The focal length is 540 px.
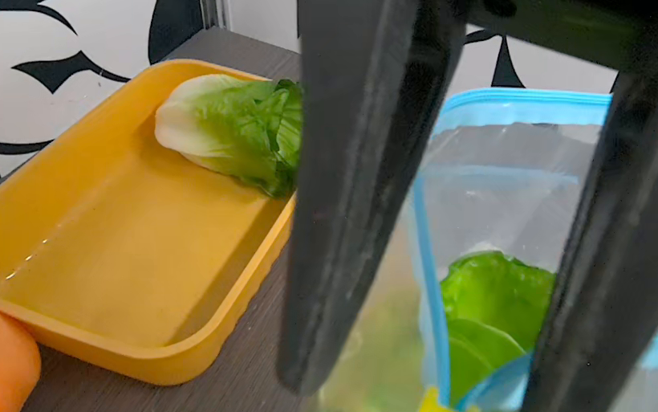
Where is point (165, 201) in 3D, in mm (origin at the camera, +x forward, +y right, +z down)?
(594, -171, -5)

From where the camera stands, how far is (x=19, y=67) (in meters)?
0.629

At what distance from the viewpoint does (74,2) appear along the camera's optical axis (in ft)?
2.205

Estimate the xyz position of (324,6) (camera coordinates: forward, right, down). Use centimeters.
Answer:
(6.0, 0.0, -2.1)

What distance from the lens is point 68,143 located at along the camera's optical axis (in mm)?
565

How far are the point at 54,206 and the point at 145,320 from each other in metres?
0.156

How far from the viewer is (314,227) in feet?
0.212

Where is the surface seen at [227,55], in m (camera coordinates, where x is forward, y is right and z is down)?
(0.824, -0.147, -0.213)

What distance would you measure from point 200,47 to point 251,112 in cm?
35.8

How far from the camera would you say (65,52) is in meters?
0.677

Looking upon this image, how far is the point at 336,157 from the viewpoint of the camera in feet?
0.204

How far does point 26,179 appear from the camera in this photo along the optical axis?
0.526 m

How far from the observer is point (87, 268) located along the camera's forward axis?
530mm

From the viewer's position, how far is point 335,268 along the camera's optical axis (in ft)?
0.216
